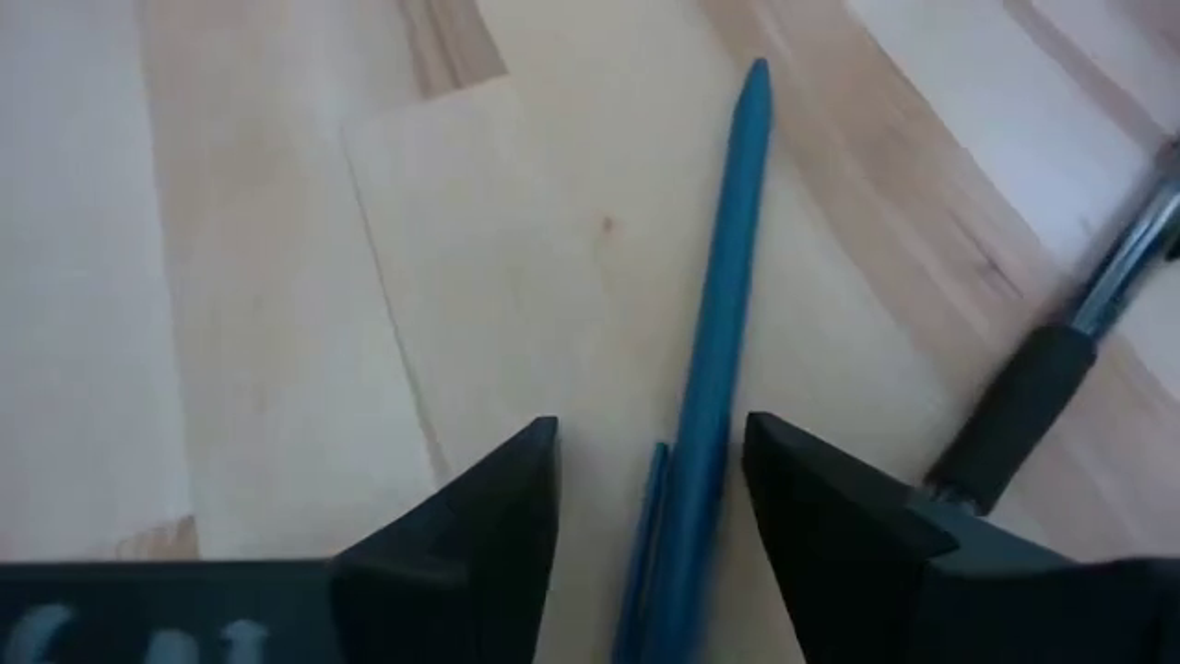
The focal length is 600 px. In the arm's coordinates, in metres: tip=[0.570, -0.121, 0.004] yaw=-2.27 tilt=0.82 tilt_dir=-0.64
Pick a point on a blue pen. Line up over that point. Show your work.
Blue pen: pixel (718, 351)
Where the gripper would land: (651, 442)
Error right in the picture ≈ 0.012 m
Error up in the picture ≈ 0.013 m
Picture right, in the arm's axes = (cos(yaw), sin(yaw)) = (cos(-2.27), sin(-2.27)) = (-0.644, -0.765)
Picture up, in the arm's axes = (-sin(yaw), cos(yaw)) = (0.765, -0.644)
Move = error right * picture right + error up * picture up = 0.012 * (-0.644, -0.765) + 0.013 * (0.765, -0.644) = (0.002, -0.018) m
New position = tip + move = (0.570, -0.121) + (0.002, -0.018) = (0.572, -0.139) m
Distance to move = sqrt(0.002^2 + (-0.018)^2) = 0.018 m
Lined up before the move (within 0.02 m)? 0.018 < 0.02, so yes
